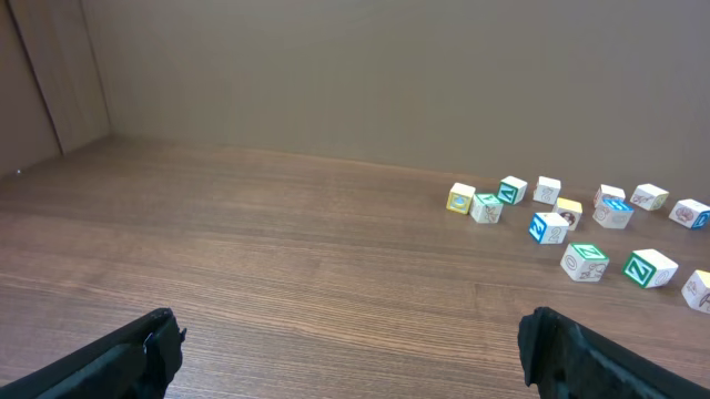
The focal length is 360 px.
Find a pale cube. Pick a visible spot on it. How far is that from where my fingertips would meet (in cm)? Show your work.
Where the fingertips would meet: at (351, 327), depth: about 9.5 cm
Pale cube: at (585, 261), depth: about 38.3 cm
Ahead = object depth - fingertip depth = 38.3 - 9.5 = 28.8 cm
Right of the fingertips: about 24.8 cm
Down from the fingertips: about 3.1 cm
Total distance = sqrt(ahead^2 + right^2 + down^2) = sqrt(28.8^2 + 24.8^2 + 3.1^2) = 38.1 cm
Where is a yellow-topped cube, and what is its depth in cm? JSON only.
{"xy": [568, 206], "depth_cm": 48.6}
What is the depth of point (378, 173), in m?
0.611
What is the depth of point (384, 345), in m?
0.305
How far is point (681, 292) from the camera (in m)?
0.393
